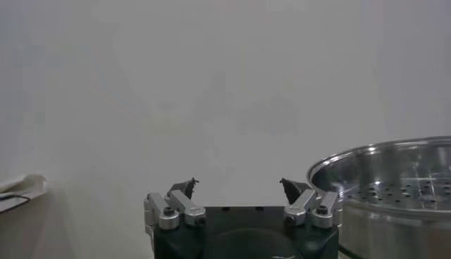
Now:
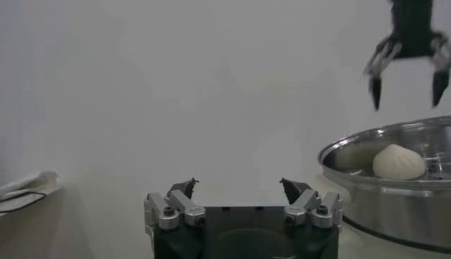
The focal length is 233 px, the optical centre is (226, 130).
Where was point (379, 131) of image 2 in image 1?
[370, 149]
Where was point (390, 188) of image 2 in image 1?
[378, 214]
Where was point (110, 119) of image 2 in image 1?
[101, 123]
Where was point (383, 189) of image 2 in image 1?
[371, 214]
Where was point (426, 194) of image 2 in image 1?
[415, 222]
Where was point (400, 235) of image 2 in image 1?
out of view
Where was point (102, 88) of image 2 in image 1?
[94, 92]
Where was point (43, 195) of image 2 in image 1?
[27, 199]
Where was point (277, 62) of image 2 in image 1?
[272, 73]
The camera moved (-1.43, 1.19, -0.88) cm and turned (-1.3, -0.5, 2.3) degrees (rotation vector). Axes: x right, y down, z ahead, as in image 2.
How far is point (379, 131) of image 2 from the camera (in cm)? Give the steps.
Same point in image 1: (370, 149)
Lens distortion: small
With the camera's turn undone = (370, 149) rotated by (1.3, 0.5, -2.3) degrees = (373, 138)
Shift in y = 138 - 131 = 7 px, too small to triangulate
Depth ≈ 44.0 cm
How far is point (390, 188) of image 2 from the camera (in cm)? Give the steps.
Same point in image 1: (378, 214)
Lens distortion: small
With the camera's turn undone = (378, 214) rotated by (1.3, 0.5, -2.3) degrees = (383, 202)
Shift in y = 202 - 188 = 14 px
Pixels from centre = 202 - 130 = 72 px
Depth = (focal length × move down - pixels from centre × move ahead) / shift = (233 × 1.19 - 72 × (-0.88)) / 14 = (277.27 - (-63.36)) / 14 = 340.63 / 14 = 24.3 cm
